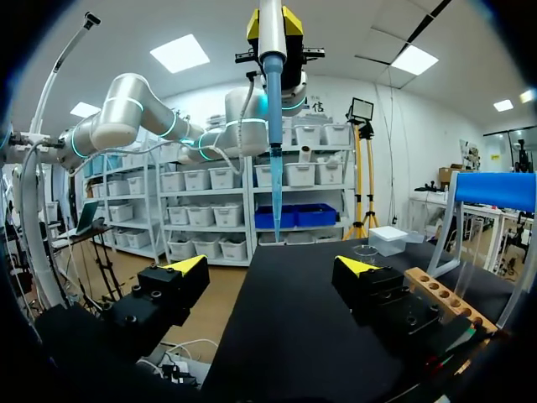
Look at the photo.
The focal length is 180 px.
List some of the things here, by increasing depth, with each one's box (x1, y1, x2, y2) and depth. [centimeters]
white storage bin: [368, 226, 407, 257]; 46.2 cm
yellow tripod: [343, 122, 379, 240]; 167.3 cm
white storage bin: [284, 163, 315, 186]; 173.3 cm
white storage bin: [322, 124, 351, 145]; 173.8 cm
blue storage bin: [295, 203, 337, 227]; 174.6 cm
white storage bin: [315, 162, 343, 185]; 176.5 cm
white storage bin: [295, 125, 321, 146]; 180.2 cm
blue storage bin: [254, 206, 295, 229]; 180.9 cm
white storage bin: [212, 203, 243, 228]; 185.9 cm
white storage bin: [208, 168, 234, 189]; 187.0 cm
white storage bin: [186, 206, 215, 227]; 188.7 cm
white storage bin: [160, 172, 185, 192]; 190.6 cm
white storage bin: [219, 238, 248, 261]; 191.0 cm
white storage bin: [184, 170, 211, 191]; 191.4 cm
white storage bin: [192, 234, 222, 259]; 192.6 cm
white storage bin: [168, 206, 190, 225]; 198.2 cm
white storage bin: [127, 230, 151, 249]; 208.9 cm

